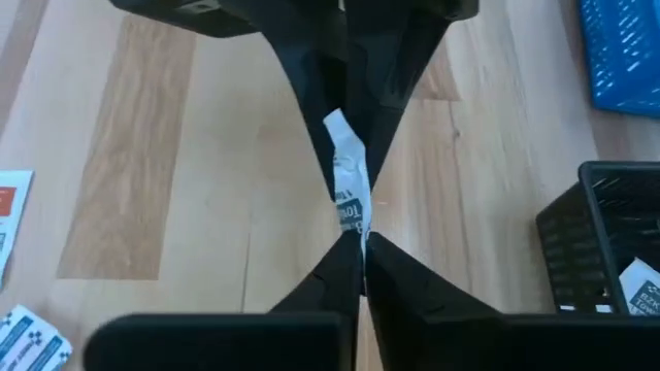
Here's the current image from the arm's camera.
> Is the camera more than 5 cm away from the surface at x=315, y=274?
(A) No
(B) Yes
B
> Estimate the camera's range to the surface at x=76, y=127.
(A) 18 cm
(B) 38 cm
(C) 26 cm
A
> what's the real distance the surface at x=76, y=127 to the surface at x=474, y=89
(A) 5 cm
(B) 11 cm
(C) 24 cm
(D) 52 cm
C
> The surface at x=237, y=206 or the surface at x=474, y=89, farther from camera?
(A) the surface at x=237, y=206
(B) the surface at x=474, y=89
B
